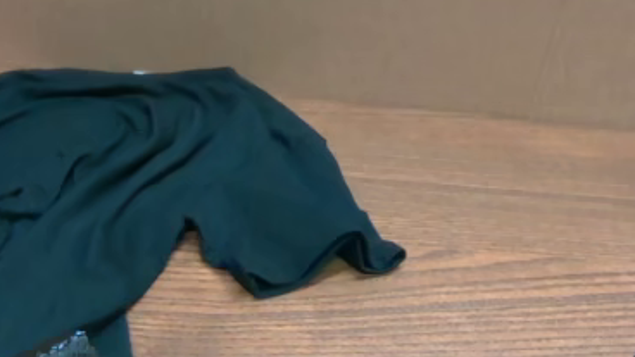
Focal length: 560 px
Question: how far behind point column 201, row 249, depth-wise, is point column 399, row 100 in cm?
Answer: about 24.2 cm

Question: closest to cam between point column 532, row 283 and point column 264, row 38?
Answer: point column 532, row 283

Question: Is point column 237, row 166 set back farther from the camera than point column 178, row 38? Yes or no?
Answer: no

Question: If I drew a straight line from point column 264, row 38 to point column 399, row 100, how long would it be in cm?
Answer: about 16.0 cm

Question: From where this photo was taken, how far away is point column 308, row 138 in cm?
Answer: about 49.5 cm

